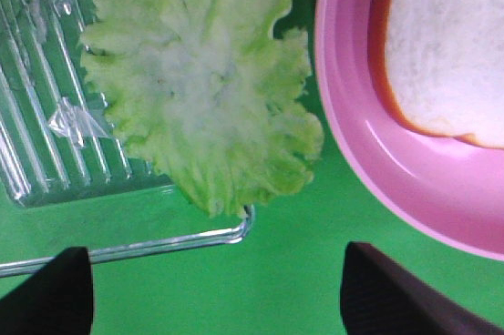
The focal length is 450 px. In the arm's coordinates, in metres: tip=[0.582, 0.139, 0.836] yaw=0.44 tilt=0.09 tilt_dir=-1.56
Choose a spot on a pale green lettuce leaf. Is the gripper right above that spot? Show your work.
Pale green lettuce leaf: at (200, 83)
Going straight down, the gripper lands at: (218, 181)
Offset right in the picture ≈ -0.007 m
Offset up in the picture ≈ 0.037 m
Picture right, in the arm's axes = (cos(yaw), sin(yaw)) = (cos(0.44), sin(0.44)) = (0.905, 0.426)
Picture up, in the arm's axes = (-sin(yaw), cos(yaw)) = (-0.426, 0.905)
Move = offset right × picture right + offset up × picture up = -0.007 × (0.905, 0.426) + 0.037 × (-0.426, 0.905) = (-0.022, 0.031) m
New position = tip + move = (0.582, 0.139) + (-0.022, 0.031) = (0.560, 0.170) m
Length of the move = √((-0.022)² + 0.031²) = 0.038 m
Lined up (within 0.02 m)? 0.038 ≥ 0.02, so no
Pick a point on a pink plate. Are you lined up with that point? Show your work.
Pink plate: at (445, 185)
Going straight down, the gripper lands at: (218, 181)
Offset right in the picture ≈ 0.102 m
Offset up in the picture ≈ -0.016 m
Picture right, in the arm's axes = (cos(yaw), sin(yaw)) = (cos(0.44), sin(0.44)) = (0.905, 0.426)
Picture up, in the arm's axes = (-sin(yaw), cos(yaw)) = (-0.426, 0.905)
Move = offset right × picture right + offset up × picture up = 0.102 × (0.905, 0.426) + (-0.016) × (-0.426, 0.905) = (0.099, 0.029) m
New position = tip + move = (0.582, 0.139) + (0.099, 0.029) = (0.681, 0.168) m
Length of the move = √(0.099² + 0.029²) = 0.103 m
Lined up (within 0.02 m)? 0.103 ≥ 0.02, so no
